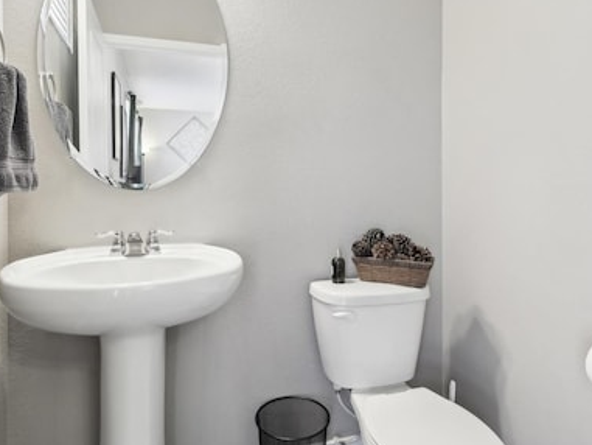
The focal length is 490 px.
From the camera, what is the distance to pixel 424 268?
1.61 m

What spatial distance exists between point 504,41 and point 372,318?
1002mm

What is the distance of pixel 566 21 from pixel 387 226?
88 centimetres

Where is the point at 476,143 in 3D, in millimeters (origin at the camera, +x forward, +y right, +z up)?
(1715, 645, 282)

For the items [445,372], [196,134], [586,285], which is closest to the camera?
[586,285]

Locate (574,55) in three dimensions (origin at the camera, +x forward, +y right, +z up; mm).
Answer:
(1311, 772, 464)

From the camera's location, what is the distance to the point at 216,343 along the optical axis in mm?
1682

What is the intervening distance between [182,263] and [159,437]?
1.62ft

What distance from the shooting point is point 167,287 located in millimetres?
1174

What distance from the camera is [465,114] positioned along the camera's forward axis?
5.79ft

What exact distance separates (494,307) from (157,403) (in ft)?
3.67

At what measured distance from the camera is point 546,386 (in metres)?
1.48

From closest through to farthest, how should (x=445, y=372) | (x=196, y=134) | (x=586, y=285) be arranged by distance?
(x=586, y=285) → (x=196, y=134) → (x=445, y=372)

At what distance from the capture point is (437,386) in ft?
6.43

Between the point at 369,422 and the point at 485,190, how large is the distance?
0.86m

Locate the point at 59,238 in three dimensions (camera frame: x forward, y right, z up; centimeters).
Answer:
(148, -71, -5)

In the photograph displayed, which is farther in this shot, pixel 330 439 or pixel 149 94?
pixel 330 439

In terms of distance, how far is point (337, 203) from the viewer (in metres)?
1.78

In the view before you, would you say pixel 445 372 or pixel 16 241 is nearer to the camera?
pixel 16 241

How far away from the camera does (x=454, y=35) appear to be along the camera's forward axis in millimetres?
1797

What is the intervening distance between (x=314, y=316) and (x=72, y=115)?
39.9 inches

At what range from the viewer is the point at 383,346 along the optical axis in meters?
1.60

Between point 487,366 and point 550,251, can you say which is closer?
point 550,251
